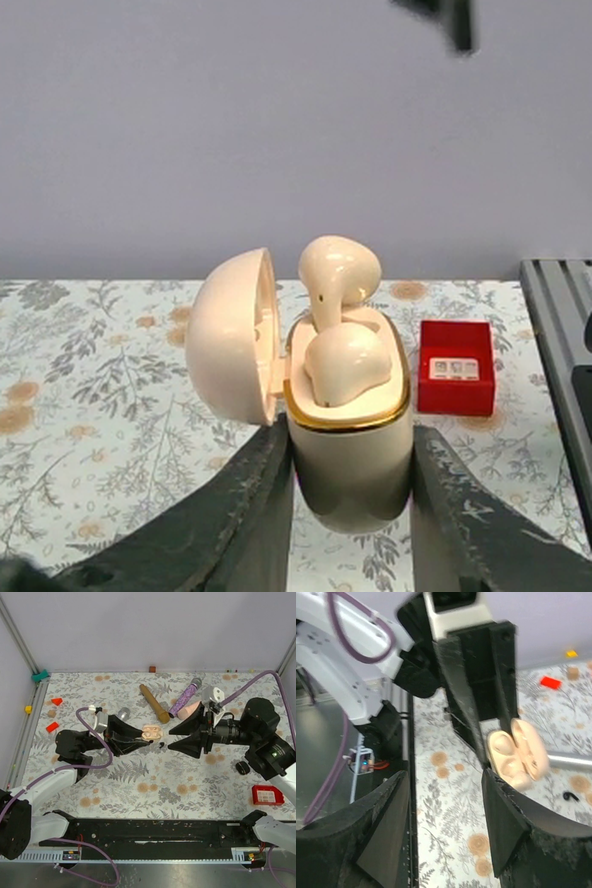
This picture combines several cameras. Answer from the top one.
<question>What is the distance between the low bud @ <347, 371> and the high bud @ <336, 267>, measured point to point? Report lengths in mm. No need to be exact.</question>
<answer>25 mm</answer>
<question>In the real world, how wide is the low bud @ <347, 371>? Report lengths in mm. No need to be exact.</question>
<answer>15 mm</answer>
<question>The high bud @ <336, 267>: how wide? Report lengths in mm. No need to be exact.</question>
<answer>15 mm</answer>
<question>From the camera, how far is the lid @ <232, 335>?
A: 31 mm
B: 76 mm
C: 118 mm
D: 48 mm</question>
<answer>C: 118 mm</answer>
